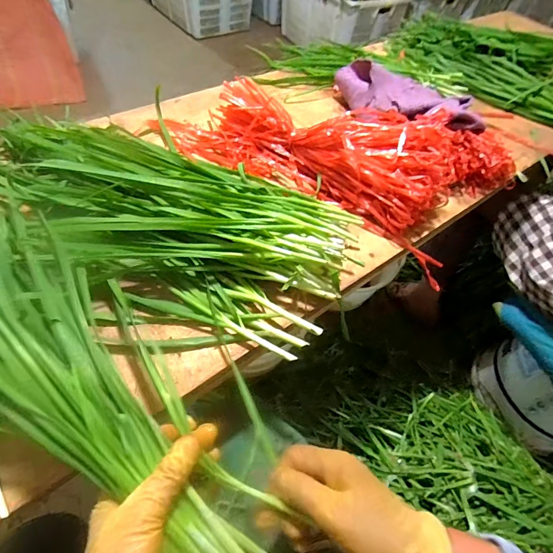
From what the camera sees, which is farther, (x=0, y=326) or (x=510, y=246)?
(x=510, y=246)

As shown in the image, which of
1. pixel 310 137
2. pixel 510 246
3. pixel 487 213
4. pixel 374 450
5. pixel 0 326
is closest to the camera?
pixel 0 326

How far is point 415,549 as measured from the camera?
24.7 cm

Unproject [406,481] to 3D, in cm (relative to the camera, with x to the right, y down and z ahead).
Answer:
(21.3, 33.6, 60.4)

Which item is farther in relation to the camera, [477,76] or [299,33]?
[299,33]

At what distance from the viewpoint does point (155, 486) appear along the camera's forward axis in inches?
9.77

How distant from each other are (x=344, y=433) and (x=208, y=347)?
473 millimetres

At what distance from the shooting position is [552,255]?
26.39 inches

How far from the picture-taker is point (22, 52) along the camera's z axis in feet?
5.534

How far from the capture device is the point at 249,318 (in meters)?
0.379

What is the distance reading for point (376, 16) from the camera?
1.883 metres

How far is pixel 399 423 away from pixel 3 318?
69.4cm

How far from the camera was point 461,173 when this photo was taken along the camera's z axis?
0.545 meters

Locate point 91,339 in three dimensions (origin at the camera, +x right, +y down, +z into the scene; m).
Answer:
(-0.153, 0.052, 0.305)

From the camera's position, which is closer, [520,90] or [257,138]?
[257,138]

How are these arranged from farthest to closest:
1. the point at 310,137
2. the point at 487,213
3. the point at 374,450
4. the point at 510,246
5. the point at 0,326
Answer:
the point at 487,213, the point at 510,246, the point at 374,450, the point at 310,137, the point at 0,326

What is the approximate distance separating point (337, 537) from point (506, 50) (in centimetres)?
93.6

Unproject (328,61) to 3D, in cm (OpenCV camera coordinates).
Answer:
(10.9, -45.0, 76.9)

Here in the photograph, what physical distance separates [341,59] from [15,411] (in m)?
0.817

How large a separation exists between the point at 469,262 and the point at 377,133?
0.707m

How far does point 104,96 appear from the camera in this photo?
1820 millimetres

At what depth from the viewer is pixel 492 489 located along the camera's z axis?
59.8 cm

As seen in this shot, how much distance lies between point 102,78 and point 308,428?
197.0 centimetres
